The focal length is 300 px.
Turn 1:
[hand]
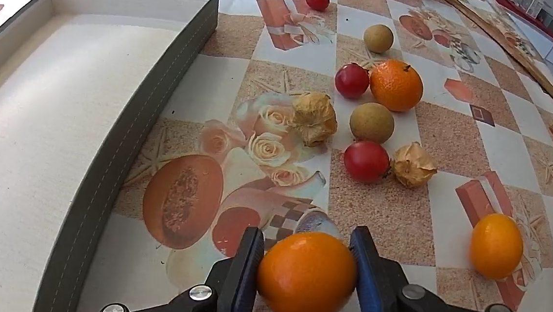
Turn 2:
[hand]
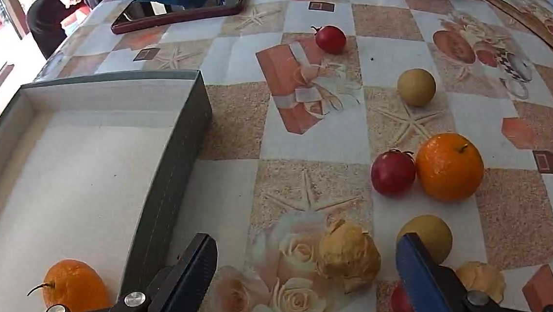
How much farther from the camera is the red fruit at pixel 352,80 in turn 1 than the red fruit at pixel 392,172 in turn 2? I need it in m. 0.048 m
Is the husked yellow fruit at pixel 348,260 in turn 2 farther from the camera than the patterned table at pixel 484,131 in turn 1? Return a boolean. false
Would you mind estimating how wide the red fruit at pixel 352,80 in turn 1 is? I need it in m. approx. 0.023 m
